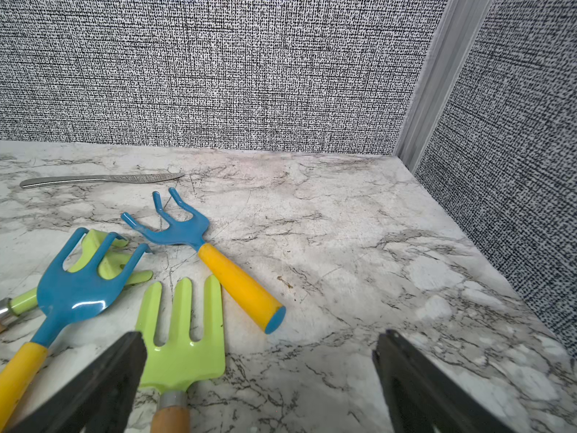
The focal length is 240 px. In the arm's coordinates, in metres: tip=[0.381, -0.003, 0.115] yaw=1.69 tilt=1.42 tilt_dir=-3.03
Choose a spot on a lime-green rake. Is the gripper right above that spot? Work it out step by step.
Lime-green rake: pixel (183, 362)
Going straight down, the gripper lands: below the picture
Gap right in the picture ≈ -0.056 m
Gap up in the picture ≈ 0.038 m
Picture right, in the arm's axes = (cos(yaw), sin(yaw)) = (cos(1.69), sin(1.69)) = (-0.119, 0.993)
Picture up, in the arm's axes = (-sin(yaw), cos(yaw)) = (-0.993, -0.119)
Move = gap right · picture right + gap up · picture up = -0.056 · (-0.119, 0.993) + 0.038 · (-0.993, -0.119) = (-0.031, -0.060) m
Goal = tip + move = (0.381, -0.003) + (-0.031, -0.060) = (0.350, -0.063) m
Length of the move = √((-0.031)² + (-0.060)²) = 0.068 m
Lined up (within 0.02 m)? 0.068 ≥ 0.02, so no
